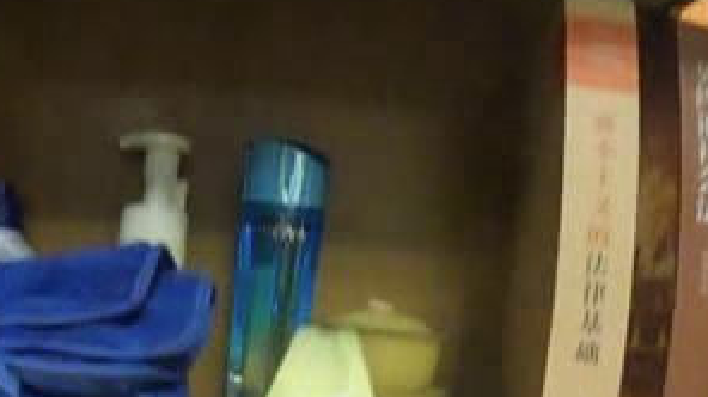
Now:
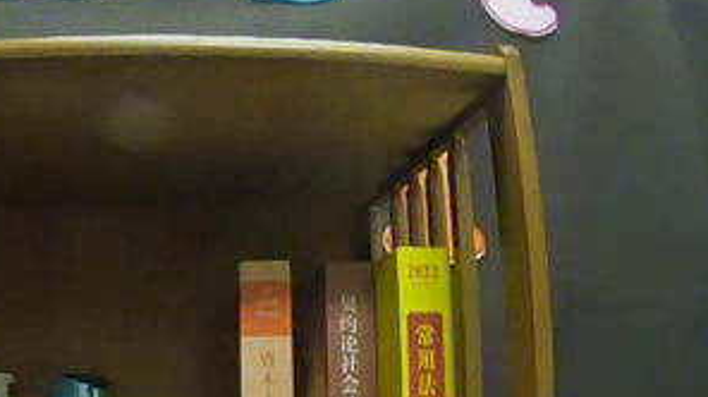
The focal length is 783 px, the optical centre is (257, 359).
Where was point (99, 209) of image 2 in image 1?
out of view
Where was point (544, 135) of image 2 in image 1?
out of view
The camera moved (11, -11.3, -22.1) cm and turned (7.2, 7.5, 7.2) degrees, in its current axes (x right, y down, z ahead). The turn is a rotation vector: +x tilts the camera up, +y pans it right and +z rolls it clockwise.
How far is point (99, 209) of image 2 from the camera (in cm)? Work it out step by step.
In image 1: out of view, so can't triangulate
Depth ≈ 79.8 cm
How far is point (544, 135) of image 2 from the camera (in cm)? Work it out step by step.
In image 1: out of view, so can't triangulate
Depth ≈ 124.5 cm
